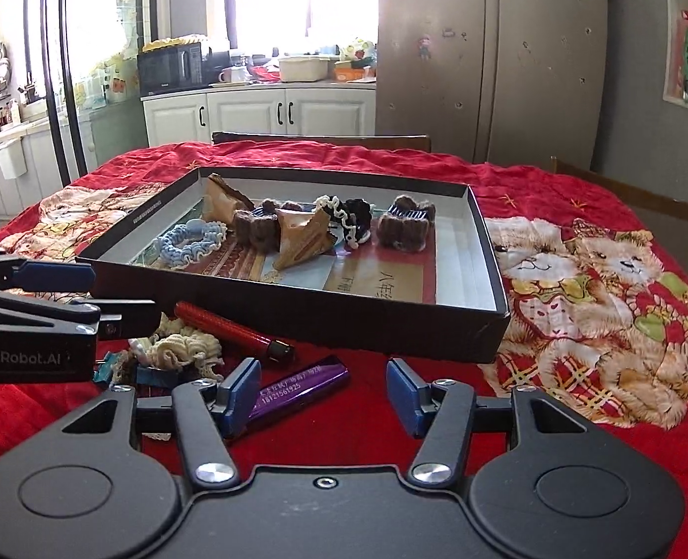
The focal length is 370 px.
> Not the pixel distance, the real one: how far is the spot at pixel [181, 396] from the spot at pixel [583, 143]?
Estimated: 1594 millimetres.
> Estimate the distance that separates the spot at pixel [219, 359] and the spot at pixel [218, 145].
Roughly 526 millimetres in a straight line.
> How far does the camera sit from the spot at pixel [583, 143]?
I'd say 1180 millimetres.
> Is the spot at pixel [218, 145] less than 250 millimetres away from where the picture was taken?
no
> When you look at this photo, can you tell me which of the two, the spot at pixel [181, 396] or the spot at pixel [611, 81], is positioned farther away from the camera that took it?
It's the spot at pixel [611, 81].
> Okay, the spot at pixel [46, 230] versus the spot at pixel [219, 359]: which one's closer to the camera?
That's the spot at pixel [219, 359].
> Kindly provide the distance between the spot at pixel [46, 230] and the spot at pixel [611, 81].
Straight line: 1785 millimetres.
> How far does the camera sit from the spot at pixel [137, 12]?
Maybe 1583 millimetres.
